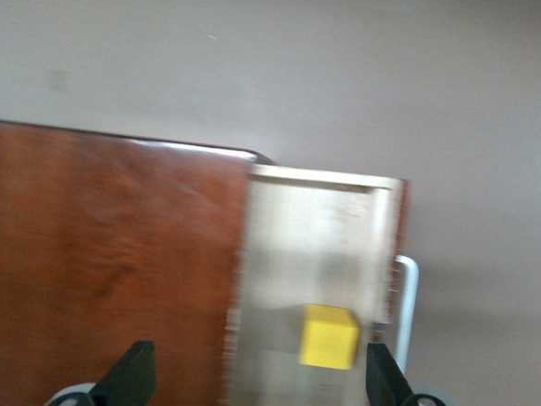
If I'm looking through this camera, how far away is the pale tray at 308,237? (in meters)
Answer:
Approximately 0.406m
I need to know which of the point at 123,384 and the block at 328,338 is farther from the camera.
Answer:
The block at 328,338
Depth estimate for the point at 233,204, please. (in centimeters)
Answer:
Approximately 31.3cm
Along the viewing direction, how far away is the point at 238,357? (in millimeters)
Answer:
Approximately 422mm
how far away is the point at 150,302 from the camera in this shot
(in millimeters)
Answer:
Approximately 326mm
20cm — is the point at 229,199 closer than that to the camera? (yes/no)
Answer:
No
